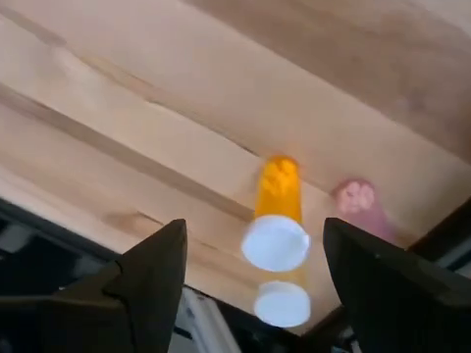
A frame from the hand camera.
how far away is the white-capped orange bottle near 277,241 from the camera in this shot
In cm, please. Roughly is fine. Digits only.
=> 13
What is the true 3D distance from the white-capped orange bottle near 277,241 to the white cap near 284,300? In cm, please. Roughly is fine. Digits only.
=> 3
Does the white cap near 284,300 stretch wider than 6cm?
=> No.
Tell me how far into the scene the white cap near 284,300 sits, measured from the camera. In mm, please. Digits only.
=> 144
